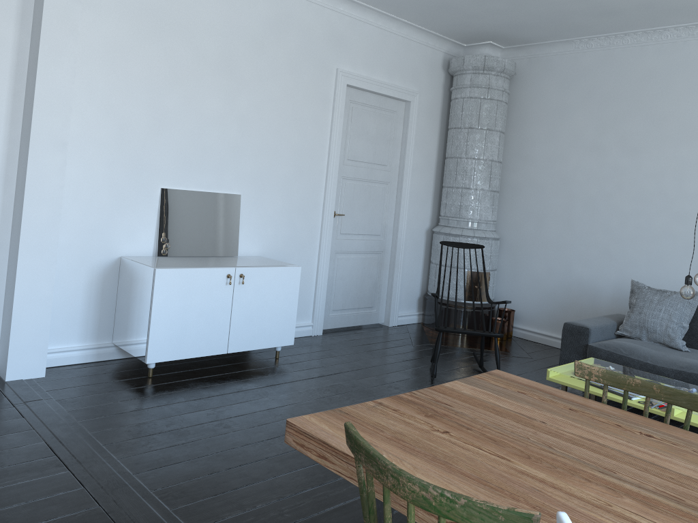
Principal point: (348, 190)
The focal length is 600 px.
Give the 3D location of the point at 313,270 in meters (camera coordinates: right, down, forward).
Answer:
(-0.32, 0.73, 5.50)

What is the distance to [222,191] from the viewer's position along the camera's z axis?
15.7ft

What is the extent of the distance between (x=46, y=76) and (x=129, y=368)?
1.99 metres

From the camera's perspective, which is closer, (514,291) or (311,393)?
(311,393)

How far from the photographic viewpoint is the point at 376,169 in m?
6.06

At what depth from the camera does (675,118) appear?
5376 millimetres

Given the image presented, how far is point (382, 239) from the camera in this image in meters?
6.18

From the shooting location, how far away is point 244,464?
286 centimetres

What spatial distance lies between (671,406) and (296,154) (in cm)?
382

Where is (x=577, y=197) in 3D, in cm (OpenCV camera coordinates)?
(228, 7, 598)

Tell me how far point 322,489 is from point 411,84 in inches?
173

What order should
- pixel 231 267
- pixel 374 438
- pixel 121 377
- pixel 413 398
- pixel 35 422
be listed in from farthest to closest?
pixel 231 267 > pixel 121 377 > pixel 35 422 > pixel 413 398 > pixel 374 438

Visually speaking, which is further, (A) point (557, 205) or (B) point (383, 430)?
(A) point (557, 205)

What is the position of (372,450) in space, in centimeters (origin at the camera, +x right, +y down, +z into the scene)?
(5, 53, 122)

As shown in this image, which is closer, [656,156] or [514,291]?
[656,156]

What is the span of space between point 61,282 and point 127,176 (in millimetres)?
831

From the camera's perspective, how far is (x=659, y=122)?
18.0 ft

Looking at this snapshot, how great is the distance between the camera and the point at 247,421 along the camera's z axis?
3.37 m

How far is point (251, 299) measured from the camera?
4367 millimetres

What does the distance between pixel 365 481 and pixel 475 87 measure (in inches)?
209

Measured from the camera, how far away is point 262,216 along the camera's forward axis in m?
5.07

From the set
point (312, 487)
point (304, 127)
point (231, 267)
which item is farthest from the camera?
point (304, 127)

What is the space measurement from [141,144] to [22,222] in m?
0.98
